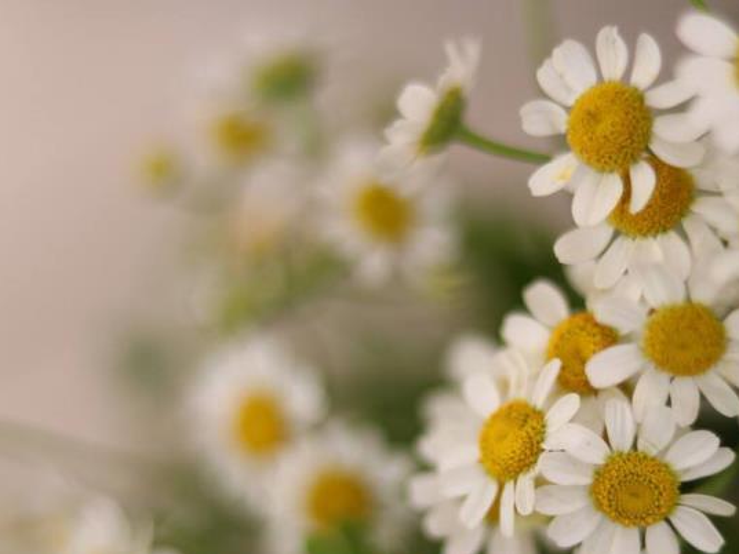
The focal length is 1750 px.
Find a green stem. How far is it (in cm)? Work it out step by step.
Position in the image: (498, 148)
Edges: (455, 134), (546, 161)
Span in pixels = sqrt((546 - 455)^2 + (161 - 134)^2) = 95 px
Physical span: about 1.1 cm
Depth = focal length * physical span / span in pixels = 1750 * 1.1 / 95 = 20.3 cm
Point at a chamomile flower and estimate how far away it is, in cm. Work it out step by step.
Position in the image: (608, 126)
Edges: (599, 223), (608, 26)
Span in pixels = sqrt((608 - 599)^2 + (223 - 26)^2) = 197 px
Physical span: about 2.0 cm
Depth = focal length * physical span / span in pixels = 1750 * 2.0 / 197 = 17.8 cm
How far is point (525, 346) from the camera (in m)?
0.191
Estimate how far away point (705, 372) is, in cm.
17.9
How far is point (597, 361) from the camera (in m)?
0.178
